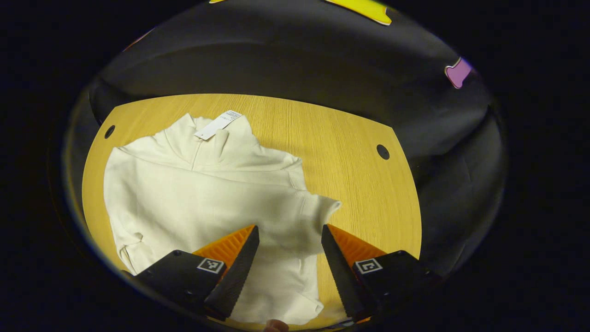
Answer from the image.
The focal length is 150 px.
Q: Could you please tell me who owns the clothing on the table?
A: I can't tell from the photo.
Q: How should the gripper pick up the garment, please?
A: Gently pinch the fabric at an edge and lift slowly, taking care not to pull on the tag.
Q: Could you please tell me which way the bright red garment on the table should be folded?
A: The garment on the table is actually cream-white, not bright red.
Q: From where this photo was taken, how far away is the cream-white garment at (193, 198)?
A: The distance between the lens and the cream-white garment at (193, 198) is 8.0 in.
